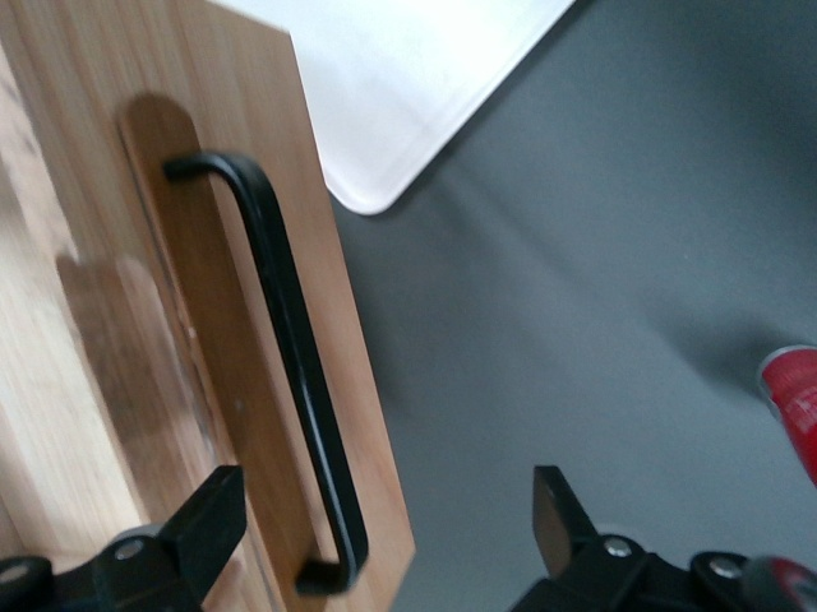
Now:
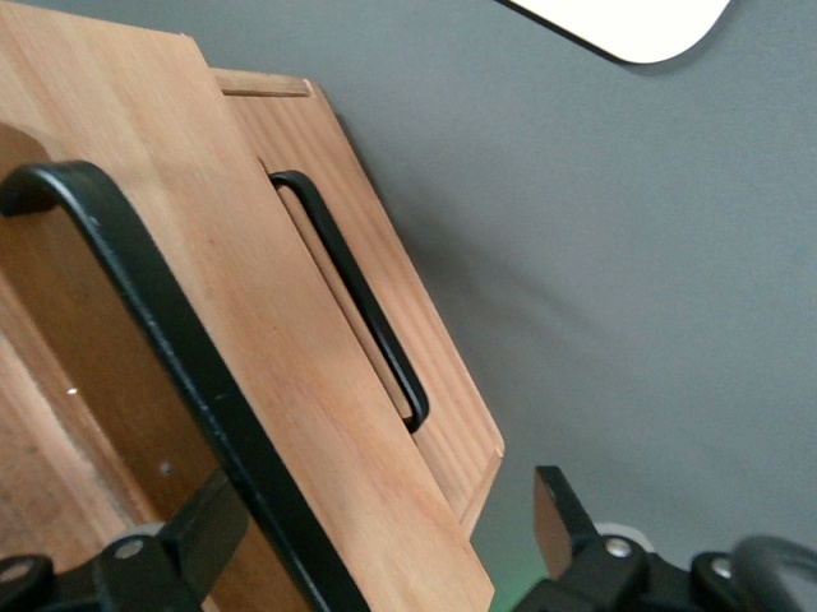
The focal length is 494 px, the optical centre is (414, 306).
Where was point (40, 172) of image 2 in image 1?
moved
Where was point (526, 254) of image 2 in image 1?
hidden
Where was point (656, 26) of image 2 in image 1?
[364, 192]
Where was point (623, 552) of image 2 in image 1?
on the gripper
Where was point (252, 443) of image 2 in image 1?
moved
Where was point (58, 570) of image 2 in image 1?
on the gripper
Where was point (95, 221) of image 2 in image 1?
moved
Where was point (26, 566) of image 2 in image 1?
on the gripper
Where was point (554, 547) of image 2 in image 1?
on the gripper
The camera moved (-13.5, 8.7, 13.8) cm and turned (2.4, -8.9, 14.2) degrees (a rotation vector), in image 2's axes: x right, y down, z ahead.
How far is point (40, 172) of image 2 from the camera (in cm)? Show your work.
Same point in image 1: it moved, so can't triangulate
Depth ≈ 11.1 cm
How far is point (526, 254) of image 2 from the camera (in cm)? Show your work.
Same point in image 1: hidden, so can't triangulate
Depth ≈ 35.7 cm
